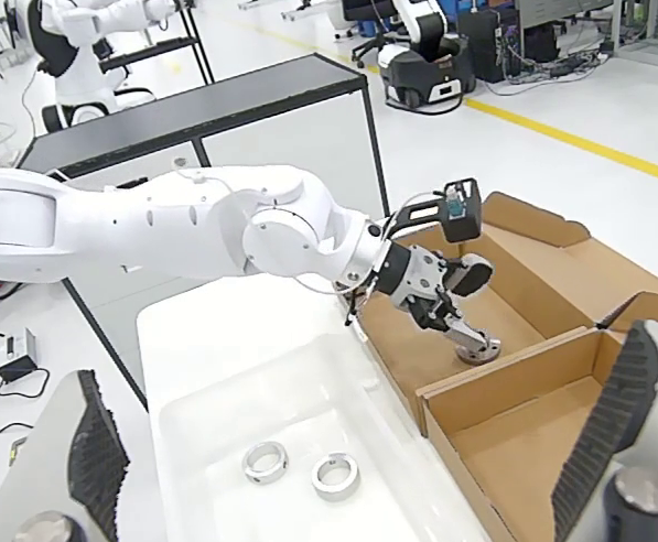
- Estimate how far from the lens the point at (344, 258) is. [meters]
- ~0.558 m
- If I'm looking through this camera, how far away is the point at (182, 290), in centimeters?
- ~122.8 cm
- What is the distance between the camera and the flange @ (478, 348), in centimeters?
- ~61.6 cm
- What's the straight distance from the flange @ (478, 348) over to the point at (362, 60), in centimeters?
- ~427.6 cm
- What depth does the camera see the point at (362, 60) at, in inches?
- ~177.1 in
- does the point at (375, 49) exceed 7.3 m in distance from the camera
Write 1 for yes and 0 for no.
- 0
